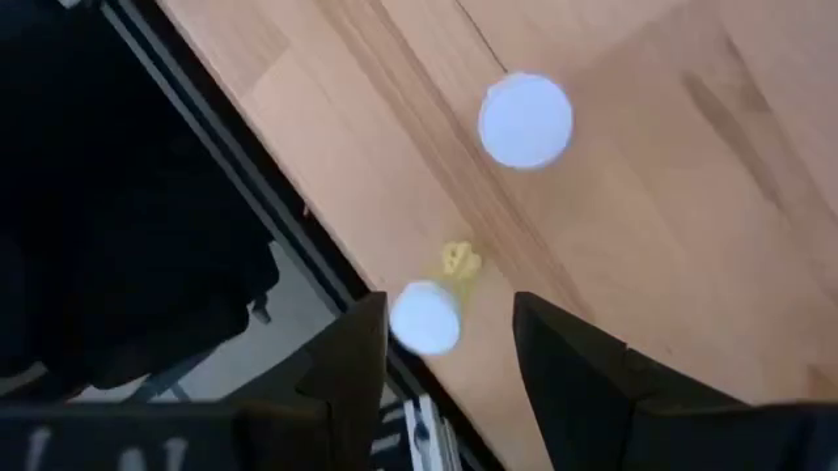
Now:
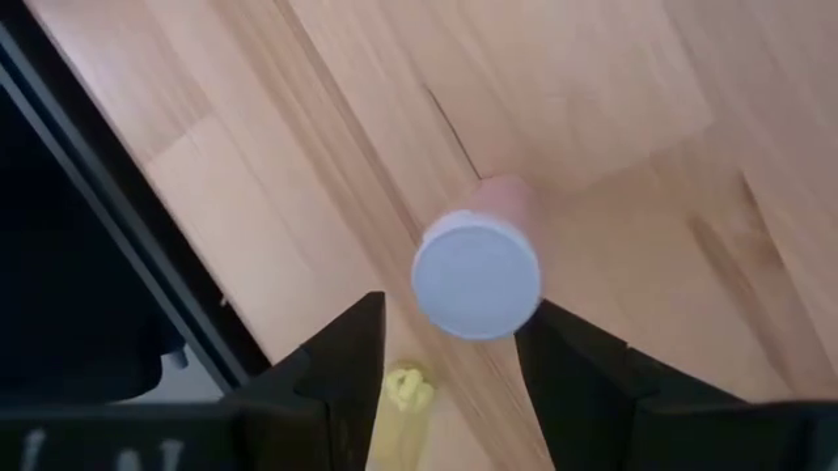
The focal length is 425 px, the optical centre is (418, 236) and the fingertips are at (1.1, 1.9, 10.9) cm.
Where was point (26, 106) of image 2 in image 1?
[154, 69]
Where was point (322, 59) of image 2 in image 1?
out of view
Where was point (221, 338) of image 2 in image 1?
[312, 243]
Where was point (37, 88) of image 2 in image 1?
[164, 57]
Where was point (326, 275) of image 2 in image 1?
[390, 176]
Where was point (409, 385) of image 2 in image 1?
[460, 255]
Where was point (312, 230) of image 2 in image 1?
[374, 137]
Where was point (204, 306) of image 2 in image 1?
[294, 215]
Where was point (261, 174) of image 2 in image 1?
[330, 92]
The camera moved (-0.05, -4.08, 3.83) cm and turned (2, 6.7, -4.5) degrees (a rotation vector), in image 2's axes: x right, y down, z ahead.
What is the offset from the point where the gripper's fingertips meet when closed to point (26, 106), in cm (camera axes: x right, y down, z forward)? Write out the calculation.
In image 1: (154, 69)
Lens distortion: small
With the camera's turn undone = (154, 69) rotated by (-2, -6.7, 4.5) degrees = (99, 49)
Shift in x = 99 - 26 = 73 px
Pixels from centre = 99 - 418 = -319 px
Depth = (focal length * move right - pixels from centre * move ahead) / shift = (425 * (-0.05) - (-319) * 3.83) / 73 = (-21.25 - (-1221.77)) / 73 = 1200.52 / 73 = 16.4 cm
Right of the camera: about -15.3 cm
Down from the camera: about -5.1 cm
From the fingertips = (right, down, depth) - fingertips = (-15.3, -5.1, 16.4) - (1.1, 1.9, 10.9) = (-16.4, -7.0, 5.5) cm
Would closing now pinch that exact spot? no
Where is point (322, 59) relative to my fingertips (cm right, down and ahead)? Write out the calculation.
In image 1: out of view, so can't triangulate
Depth by eye: about 14.1 cm
Right of the camera = (x - centre x) * depth / focal length = (322 - 418) * 14.1 / 425 = -3.2 cm
Down from the camera = (y - centre y) * depth / focal length = (59 - 236) * 14.1 / 425 = -5.9 cm
From the fingertips = (right, down, depth) - fingertips = (-3.2, -5.9, 14.1) - (1.1, 1.9, 10.9) = (-4.3, -7.8, 3.2) cm
Would closing now pinch that exact spot? no
